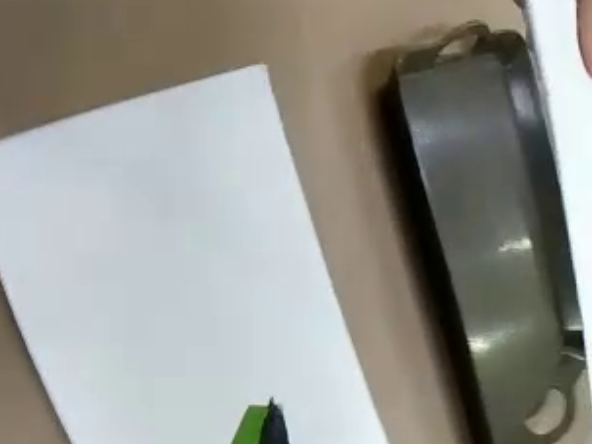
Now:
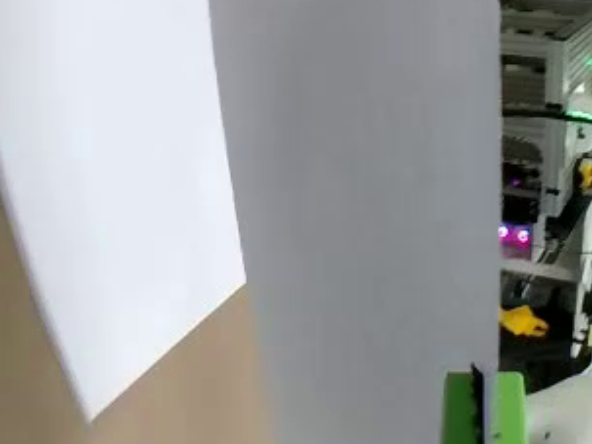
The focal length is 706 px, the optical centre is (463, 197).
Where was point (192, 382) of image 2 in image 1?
out of view
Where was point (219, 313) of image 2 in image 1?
out of view
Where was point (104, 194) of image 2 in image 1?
out of view
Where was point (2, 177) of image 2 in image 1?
out of view
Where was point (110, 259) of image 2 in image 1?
out of view
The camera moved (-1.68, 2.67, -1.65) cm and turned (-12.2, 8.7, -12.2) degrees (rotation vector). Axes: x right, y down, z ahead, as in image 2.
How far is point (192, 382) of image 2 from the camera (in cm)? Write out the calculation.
Match in image 1: out of view, so can't triangulate
Depth ≈ 43.2 cm
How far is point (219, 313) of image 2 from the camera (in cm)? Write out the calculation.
Match in image 1: out of view, so can't triangulate
Depth ≈ 45.3 cm
